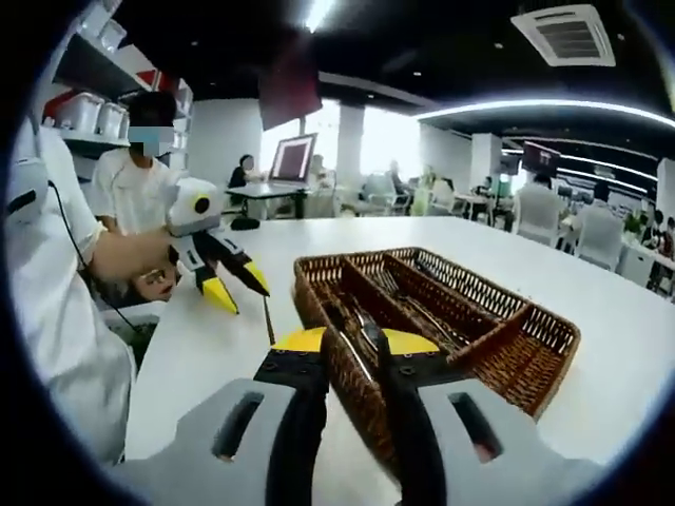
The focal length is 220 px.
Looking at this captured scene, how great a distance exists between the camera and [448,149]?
4.957 metres

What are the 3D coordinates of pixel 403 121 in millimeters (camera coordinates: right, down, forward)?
(1175, -2557, 4494)

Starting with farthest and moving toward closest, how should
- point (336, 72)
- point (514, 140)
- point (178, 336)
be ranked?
point (514, 140)
point (336, 72)
point (178, 336)

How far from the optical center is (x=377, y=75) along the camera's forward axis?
3.160 m

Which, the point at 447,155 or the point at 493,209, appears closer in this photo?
the point at 493,209

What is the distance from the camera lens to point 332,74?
3256 mm

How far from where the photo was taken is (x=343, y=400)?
15.3 cm

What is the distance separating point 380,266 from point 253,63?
3.731 m

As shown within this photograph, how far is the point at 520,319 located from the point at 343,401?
0.225m

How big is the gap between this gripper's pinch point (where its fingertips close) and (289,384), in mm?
74

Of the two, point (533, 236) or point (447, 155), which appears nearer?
point (533, 236)

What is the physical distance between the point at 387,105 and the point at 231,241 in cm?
497.7

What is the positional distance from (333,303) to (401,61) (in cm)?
365.4

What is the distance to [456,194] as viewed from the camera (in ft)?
12.129

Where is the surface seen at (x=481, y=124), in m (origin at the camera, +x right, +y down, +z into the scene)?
(3.043, -2.579, 4.121)

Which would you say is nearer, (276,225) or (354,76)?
(276,225)

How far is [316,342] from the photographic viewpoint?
3.66 inches

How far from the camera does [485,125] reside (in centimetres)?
409.6

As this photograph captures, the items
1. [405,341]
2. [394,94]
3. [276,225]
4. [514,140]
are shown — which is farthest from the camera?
[514,140]

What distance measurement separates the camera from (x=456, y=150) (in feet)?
16.455

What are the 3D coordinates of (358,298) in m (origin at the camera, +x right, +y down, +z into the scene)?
(0.010, 0.091, 0.308)

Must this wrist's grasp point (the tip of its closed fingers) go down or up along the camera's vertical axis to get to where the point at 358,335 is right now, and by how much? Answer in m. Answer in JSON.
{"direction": "down", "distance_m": 0.058}

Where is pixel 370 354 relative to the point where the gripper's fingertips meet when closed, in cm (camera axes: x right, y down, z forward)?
(0.8, 6.7, 7.6)

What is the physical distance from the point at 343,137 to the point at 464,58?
2784 millimetres

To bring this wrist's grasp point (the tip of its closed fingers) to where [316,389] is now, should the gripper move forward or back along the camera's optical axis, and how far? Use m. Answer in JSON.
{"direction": "back", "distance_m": 0.066}

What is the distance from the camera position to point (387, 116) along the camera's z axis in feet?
14.293

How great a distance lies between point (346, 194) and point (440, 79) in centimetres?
254.8
